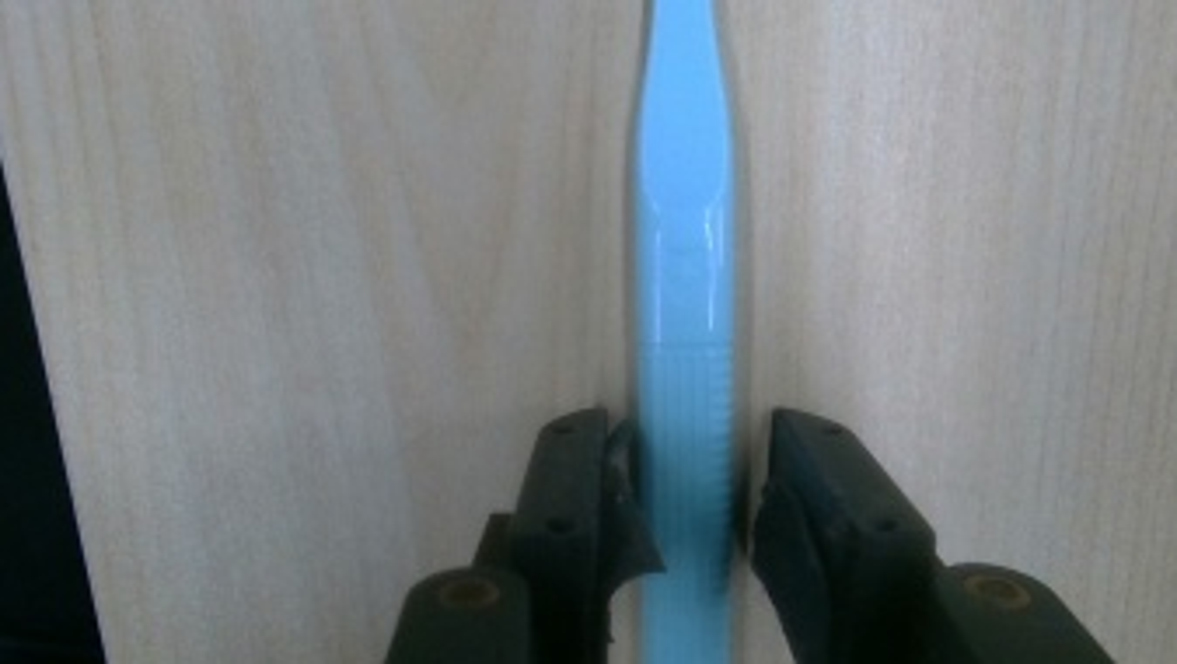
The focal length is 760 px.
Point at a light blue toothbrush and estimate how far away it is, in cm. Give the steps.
Position in the image: (686, 162)
Endpoints: (640, 419), (731, 419)
Size in pixels = 731 - 640 = 91 px
Actual size: about 1.1 cm
Depth = focal length * actual size / size in pixels = 760 * 1.1 / 91 = 9.2 cm
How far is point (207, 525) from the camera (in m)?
0.119
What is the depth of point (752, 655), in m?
0.105
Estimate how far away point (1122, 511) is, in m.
0.114
